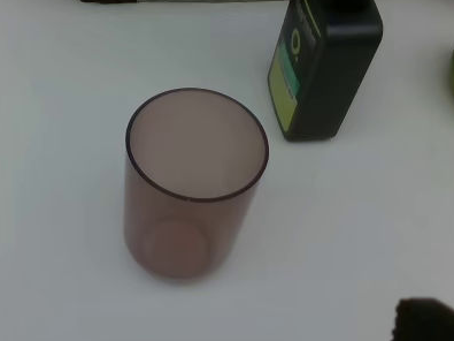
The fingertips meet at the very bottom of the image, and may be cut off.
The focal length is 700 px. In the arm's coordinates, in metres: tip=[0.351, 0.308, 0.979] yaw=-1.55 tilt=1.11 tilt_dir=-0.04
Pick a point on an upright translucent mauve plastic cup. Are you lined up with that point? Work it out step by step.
Upright translucent mauve plastic cup: pixel (191, 204)
Where the gripper would land if it went straight down: below the picture
Offset right in the picture ≈ 0.036 m
Offset up in the picture ≈ 0.132 m
Picture right, in the arm's axes = (cos(yaw), sin(yaw)) = (cos(-1.55), sin(-1.55)) = (0.021, -1.000)
Picture up, in the arm's axes = (-sin(yaw), cos(yaw)) = (1.000, 0.021)
Move = offset right × picture right + offset up × picture up = 0.036 × (0.021, -1.000) + 0.132 × (1.000, 0.021) = (0.133, -0.033) m
New position = tip + move = (0.351, 0.308) + (0.133, -0.033) = (0.484, 0.275) m
Length of the move = √(0.133² + (-0.033)²) = 0.137 m
Lined up (within 0.02 m)? 0.137 ≥ 0.02, so no
